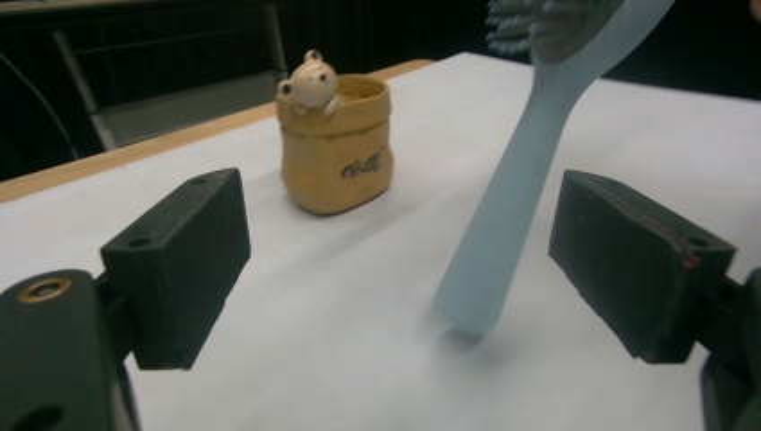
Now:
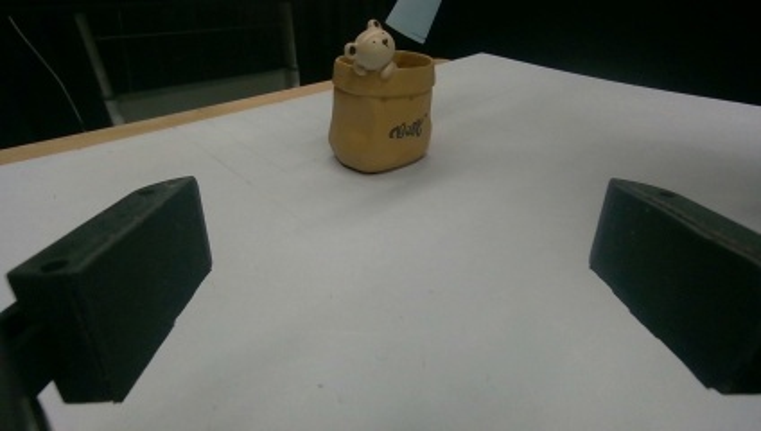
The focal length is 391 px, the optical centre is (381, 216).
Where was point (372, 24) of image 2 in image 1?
[309, 56]
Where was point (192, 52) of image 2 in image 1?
[178, 60]
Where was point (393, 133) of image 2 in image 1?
[346, 172]
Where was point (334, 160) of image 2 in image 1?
[289, 201]
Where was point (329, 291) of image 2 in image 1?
[258, 382]
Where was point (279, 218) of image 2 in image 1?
hidden
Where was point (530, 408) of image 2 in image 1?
out of view
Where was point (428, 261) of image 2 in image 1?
[376, 332]
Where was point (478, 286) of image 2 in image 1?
[430, 366]
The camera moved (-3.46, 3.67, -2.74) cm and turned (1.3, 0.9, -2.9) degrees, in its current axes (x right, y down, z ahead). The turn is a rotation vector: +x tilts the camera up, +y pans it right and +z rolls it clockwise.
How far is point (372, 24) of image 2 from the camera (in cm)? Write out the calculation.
Same point in image 1: (309, 56)
Lens distortion: small
Corrected for the turn = (309, 56) rotated by (-1.3, -0.9, 2.9) degrees = (311, 62)
Parallax in x = 311 - 372 = -61 px
Pixels from centre = 311 - 381 = -70 px
Depth = (focal length * move right - pixels from centre * move ahead) / parallax = (391 * (-3.46) - (-70) * (-2.74)) / (-61) = (-1352.86 - 191.8) / (-61) = -1544.66 / (-61) = 25.3 cm
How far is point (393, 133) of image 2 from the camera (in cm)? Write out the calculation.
Same point in image 1: (346, 172)
Lens distortion: small
Corrected for the turn = (346, 172) rotated by (-1.3, -0.9, 2.9) degrees = (342, 179)
Parallax in x = 342 - 393 = -51 px
Pixels from centre = 342 - 381 = -39 px
Depth = (focal length * move right - pixels from centre * move ahead) / parallax = (391 * (-3.46) - (-39) * (-2.74)) / (-51) = (-1352.86 - 106.86) / (-51) = -1459.72 / (-51) = 28.6 cm
